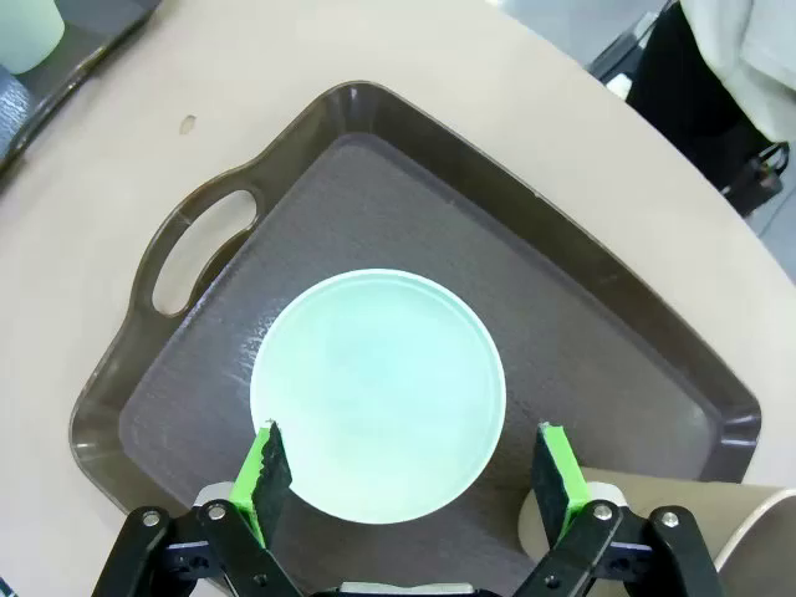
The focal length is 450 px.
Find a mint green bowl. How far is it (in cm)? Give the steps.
Position in the image: (379, 392)
Endpoints: (313, 286), (448, 503)
Span in the image = sqrt((448 - 313)^2 + (503 - 286)^2) = 256 px
Actual span ≈ 11.3 cm
Depth = focal length * actual span / span in the image = 450 * 11.3 / 256 = 19.9 cm
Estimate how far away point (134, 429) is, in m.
0.22
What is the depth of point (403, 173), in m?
0.27
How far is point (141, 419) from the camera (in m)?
0.22
